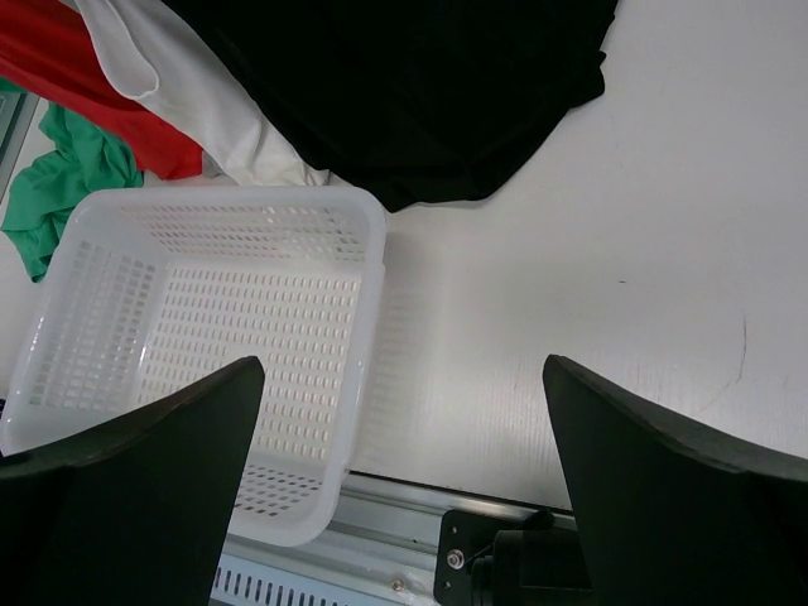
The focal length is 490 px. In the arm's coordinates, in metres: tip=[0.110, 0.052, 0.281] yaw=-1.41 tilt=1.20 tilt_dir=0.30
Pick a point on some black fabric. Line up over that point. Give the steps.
Black fabric: at (422, 100)
Going straight down, the gripper lands at: (512, 424)
Error right in the image ≈ -0.063 m
Error up in the image ≈ 0.302 m
Image right, in the arm's axes = (cos(yaw), sin(yaw)) = (cos(-1.41), sin(-1.41)) = (0.160, -0.987)
Image up, in the arm's axes = (-sin(yaw), cos(yaw)) = (0.987, 0.160)
Move = error right × image right + error up × image up = -0.063 × (0.160, -0.987) + 0.302 × (0.987, 0.160) = (0.288, 0.111) m
New position = tip + move = (0.110, 0.052) + (0.288, 0.111) = (0.398, 0.163) m
Length of the move = √(0.288² + 0.111²) = 0.309 m
Lined up already (within 0.02 m)? 0.309 ≥ 0.02, so no
